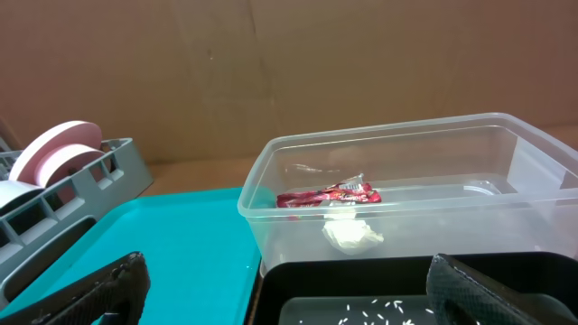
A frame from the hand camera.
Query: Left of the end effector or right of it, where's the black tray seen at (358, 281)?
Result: Looks like right.
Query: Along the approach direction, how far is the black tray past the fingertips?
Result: Roughly 138 mm ahead of the tips.
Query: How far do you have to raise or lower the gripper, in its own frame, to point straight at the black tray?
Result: It's 152 mm down.
